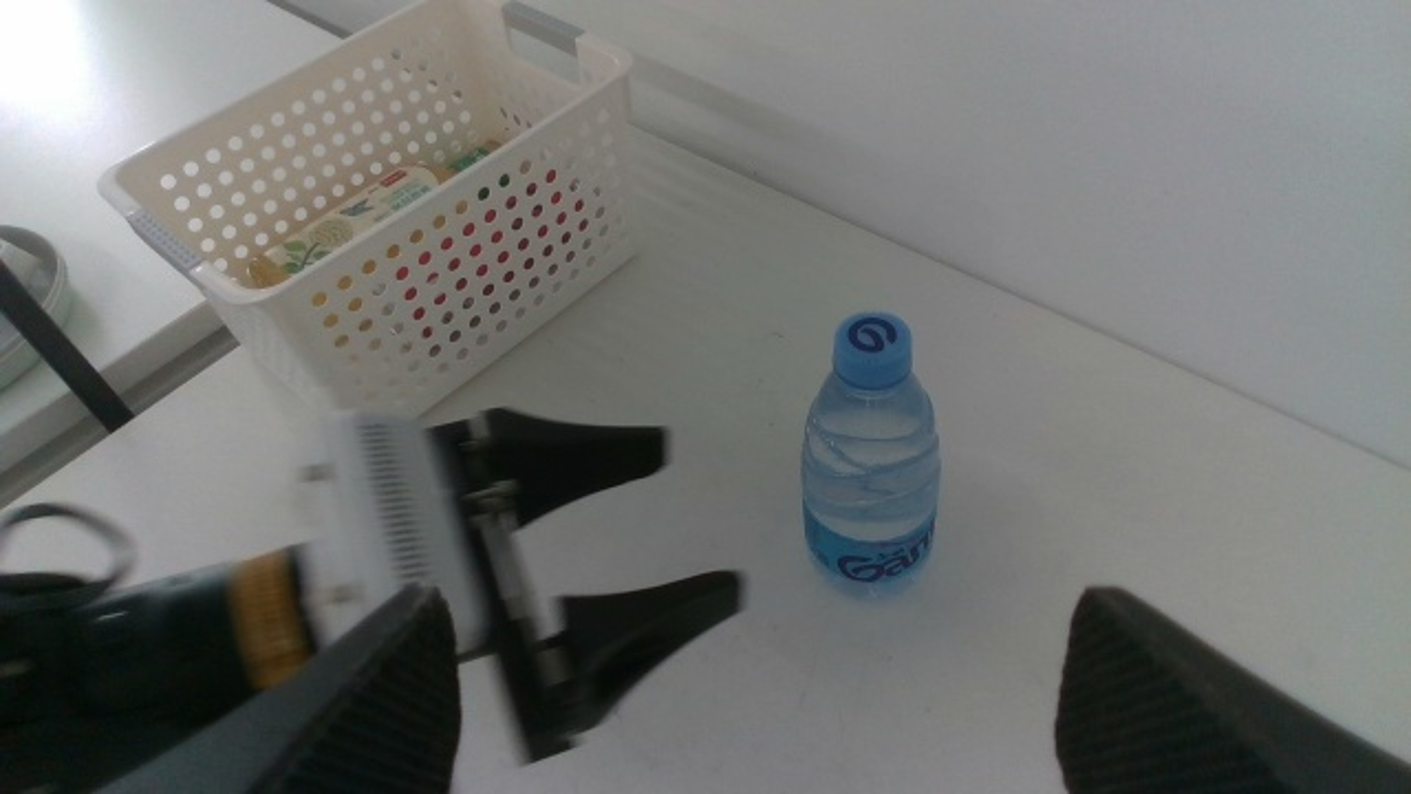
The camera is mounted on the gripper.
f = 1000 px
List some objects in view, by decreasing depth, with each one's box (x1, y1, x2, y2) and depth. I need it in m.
1. white plastic basket: [99, 0, 633, 415]; 0.571 m
2. bottle with label: [803, 313, 941, 598]; 0.440 m

